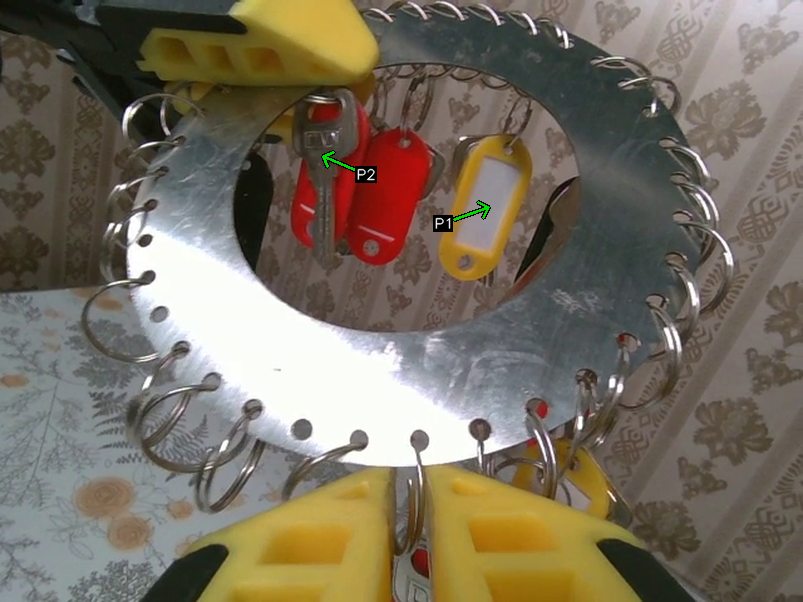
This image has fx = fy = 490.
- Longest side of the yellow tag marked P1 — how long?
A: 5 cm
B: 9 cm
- A: 5 cm
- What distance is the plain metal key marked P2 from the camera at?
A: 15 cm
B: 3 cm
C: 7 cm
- A: 15 cm
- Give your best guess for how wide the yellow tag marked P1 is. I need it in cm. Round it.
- 2 cm.
